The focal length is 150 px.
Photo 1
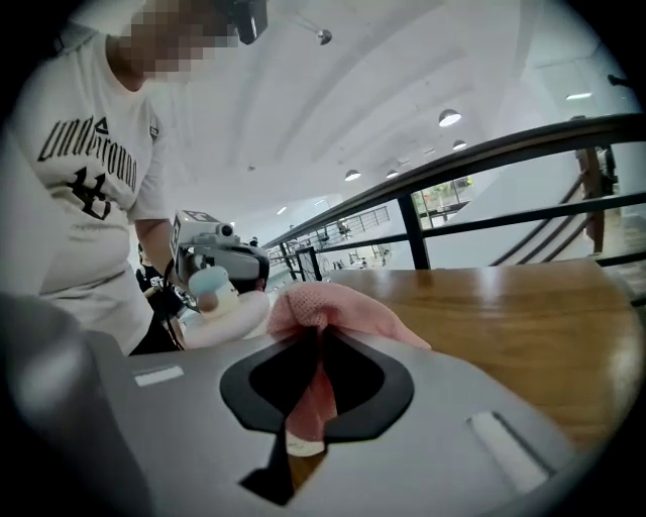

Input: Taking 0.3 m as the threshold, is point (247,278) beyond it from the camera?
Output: no
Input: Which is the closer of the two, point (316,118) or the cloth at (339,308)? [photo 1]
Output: cloth at (339,308)
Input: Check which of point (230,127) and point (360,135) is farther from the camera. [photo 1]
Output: point (360,135)
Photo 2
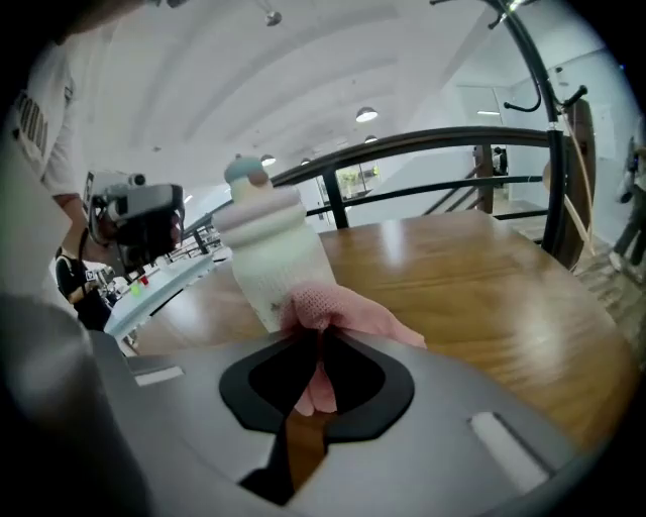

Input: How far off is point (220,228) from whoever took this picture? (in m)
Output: 0.09
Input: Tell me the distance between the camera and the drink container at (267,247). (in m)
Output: 0.09
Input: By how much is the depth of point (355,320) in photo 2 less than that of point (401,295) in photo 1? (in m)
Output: 0.21
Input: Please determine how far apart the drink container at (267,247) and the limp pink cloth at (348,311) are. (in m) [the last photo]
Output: 0.07
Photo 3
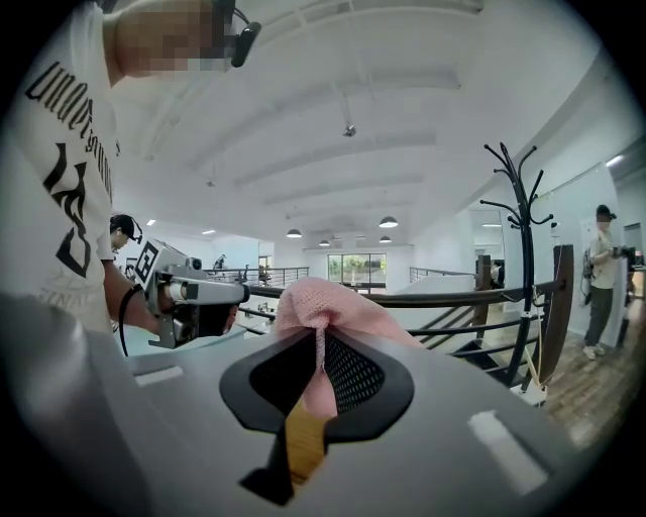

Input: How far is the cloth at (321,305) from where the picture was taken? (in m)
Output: 0.10
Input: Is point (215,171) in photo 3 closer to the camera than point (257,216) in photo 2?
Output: no
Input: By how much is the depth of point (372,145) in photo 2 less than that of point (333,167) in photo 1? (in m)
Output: 4.92
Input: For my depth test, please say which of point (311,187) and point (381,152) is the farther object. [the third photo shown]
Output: point (311,187)
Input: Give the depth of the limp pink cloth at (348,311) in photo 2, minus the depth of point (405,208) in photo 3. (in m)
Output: -5.12
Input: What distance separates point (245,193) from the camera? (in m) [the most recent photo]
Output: 4.53
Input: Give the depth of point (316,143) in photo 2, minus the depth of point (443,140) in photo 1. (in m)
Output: 1.77
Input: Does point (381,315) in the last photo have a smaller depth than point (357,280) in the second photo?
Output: yes
